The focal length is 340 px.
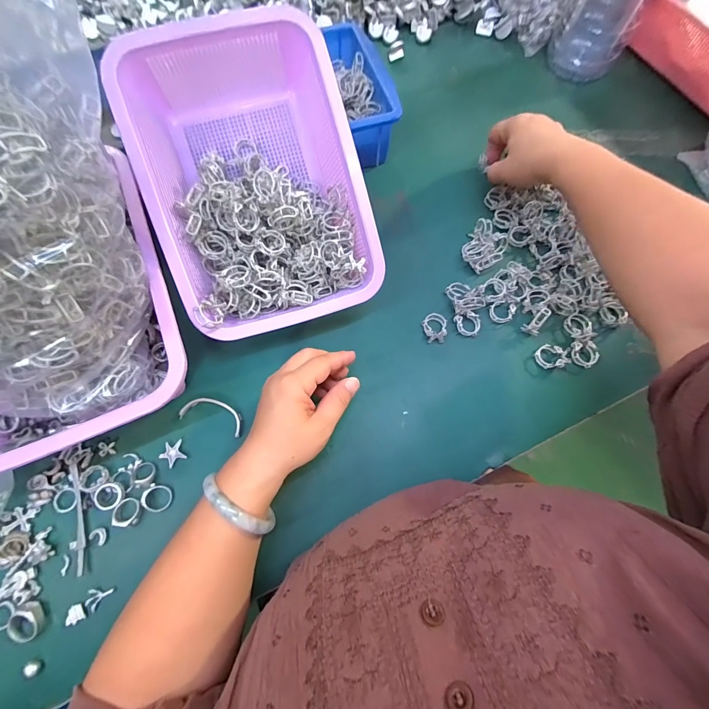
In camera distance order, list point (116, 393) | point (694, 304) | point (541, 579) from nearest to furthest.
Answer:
point (541, 579), point (694, 304), point (116, 393)

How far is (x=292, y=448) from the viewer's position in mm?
265

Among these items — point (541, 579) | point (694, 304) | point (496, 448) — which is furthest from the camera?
point (496, 448)

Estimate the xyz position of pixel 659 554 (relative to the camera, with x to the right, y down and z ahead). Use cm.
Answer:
(15.4, 10.1, 17.2)

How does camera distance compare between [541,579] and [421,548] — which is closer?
[541,579]

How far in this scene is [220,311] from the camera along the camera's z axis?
0.327 metres

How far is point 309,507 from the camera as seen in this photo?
0.315 meters

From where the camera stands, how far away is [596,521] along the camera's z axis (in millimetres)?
198

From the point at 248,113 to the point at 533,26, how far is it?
0.479 metres

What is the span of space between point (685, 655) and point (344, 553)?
0.179 meters

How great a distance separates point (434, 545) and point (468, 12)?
0.743 m

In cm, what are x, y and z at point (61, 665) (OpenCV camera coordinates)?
(-23.9, 25.4, 27.9)

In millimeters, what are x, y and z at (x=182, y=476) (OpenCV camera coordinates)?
(-165, 117, 329)

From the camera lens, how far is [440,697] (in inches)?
6.39

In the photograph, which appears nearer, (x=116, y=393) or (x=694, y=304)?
(x=694, y=304)

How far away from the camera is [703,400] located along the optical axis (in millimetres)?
209

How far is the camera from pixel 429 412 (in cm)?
35.2

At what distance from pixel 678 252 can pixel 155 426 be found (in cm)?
47.2

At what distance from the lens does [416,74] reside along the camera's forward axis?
1.677ft

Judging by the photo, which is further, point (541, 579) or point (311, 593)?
point (311, 593)

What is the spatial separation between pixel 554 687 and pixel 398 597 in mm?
80

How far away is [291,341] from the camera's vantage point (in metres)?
0.375

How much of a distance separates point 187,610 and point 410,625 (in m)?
0.161
